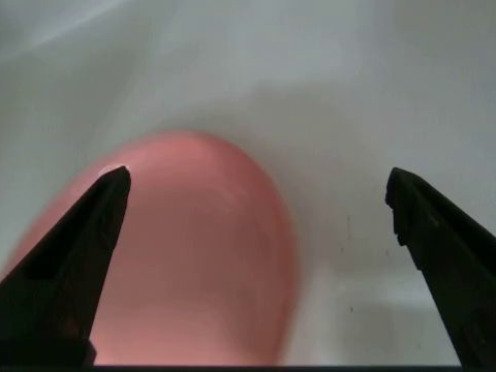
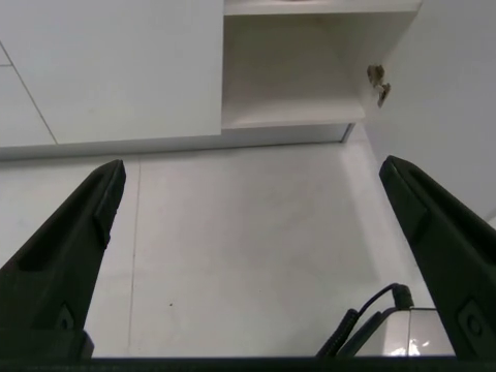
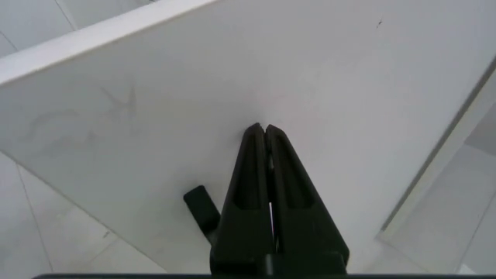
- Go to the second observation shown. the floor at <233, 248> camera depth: 77 centimeters
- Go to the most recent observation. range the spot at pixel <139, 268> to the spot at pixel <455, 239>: 91 centimeters
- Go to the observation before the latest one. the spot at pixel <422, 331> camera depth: 46 centimeters
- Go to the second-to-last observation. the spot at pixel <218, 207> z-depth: 84 centimeters
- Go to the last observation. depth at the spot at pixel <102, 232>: 82 centimeters
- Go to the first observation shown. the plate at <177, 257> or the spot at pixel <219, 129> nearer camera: the plate at <177, 257>
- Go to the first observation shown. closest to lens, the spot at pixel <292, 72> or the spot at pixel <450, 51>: the spot at pixel <450, 51>
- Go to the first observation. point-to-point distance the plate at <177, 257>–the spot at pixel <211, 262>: 2 centimeters
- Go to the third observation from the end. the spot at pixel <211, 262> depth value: 16 centimeters
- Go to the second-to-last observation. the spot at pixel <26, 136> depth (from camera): 74 centimeters
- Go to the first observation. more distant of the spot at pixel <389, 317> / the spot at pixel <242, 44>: the spot at pixel <242, 44>
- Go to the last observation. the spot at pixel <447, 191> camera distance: 79 centimeters
